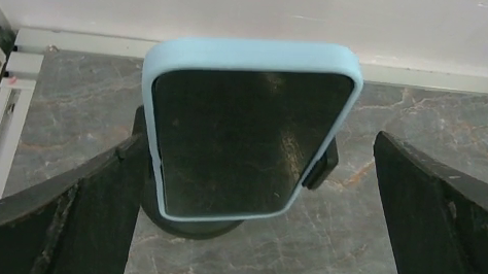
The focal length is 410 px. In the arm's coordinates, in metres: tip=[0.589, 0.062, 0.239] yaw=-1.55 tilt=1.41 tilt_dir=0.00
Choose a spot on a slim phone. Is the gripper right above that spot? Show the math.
Slim phone: pixel (244, 129)
Where the gripper would land: (243, 192)
Offset right in the image ≈ -0.006 m
Offset up in the image ≈ 0.007 m
Image right, in the arm's axes = (cos(yaw), sin(yaw)) = (cos(-1.55), sin(-1.55)) = (0.021, -1.000)
Image up, in the arm's axes = (-sin(yaw), cos(yaw)) = (1.000, 0.021)
Move = offset right × image right + offset up × image up = -0.006 × (0.021, -1.000) + 0.007 × (1.000, 0.021) = (0.007, 0.006) m
Target = tip + move = (0.589, 0.062) + (0.007, 0.006) = (0.596, 0.068) m
Distance to move = √(0.007² + 0.006²) = 0.009 m
Lined up (within 0.02 m)? 0.009 < 0.02, so yes
